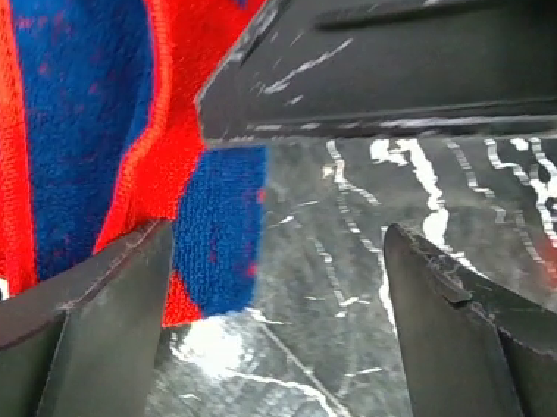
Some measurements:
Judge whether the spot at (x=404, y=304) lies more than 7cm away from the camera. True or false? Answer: true
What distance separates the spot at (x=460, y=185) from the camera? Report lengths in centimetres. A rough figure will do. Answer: 23
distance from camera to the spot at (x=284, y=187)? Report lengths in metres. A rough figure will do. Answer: 0.19
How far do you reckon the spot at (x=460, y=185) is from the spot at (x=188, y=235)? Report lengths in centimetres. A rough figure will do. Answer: 13
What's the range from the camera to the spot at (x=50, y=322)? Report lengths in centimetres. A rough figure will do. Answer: 8
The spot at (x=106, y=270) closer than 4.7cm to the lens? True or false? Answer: false
